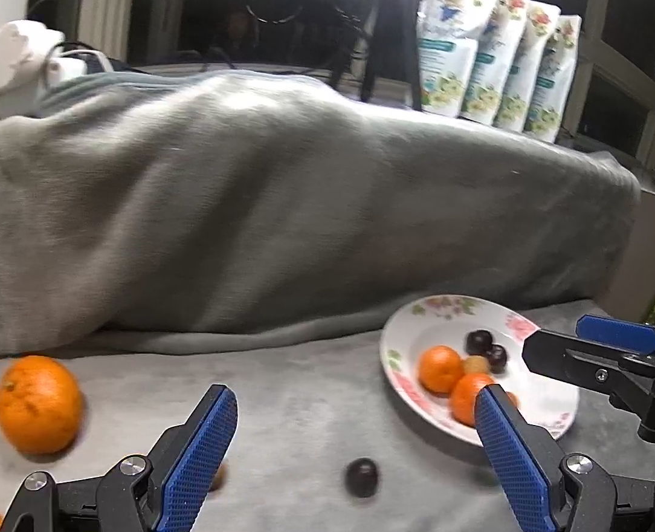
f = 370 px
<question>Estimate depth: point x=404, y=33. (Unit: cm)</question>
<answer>31.3 cm from the camera.</answer>
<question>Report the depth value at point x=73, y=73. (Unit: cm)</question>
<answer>19.7 cm from the camera.</answer>
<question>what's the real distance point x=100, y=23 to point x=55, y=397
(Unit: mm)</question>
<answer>That's roughly 913 mm.</answer>
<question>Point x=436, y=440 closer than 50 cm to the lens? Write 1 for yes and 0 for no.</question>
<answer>1</answer>
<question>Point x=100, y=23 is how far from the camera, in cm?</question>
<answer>Around 64.2 cm.</answer>
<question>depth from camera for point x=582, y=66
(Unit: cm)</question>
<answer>Around 103.2 cm.</answer>
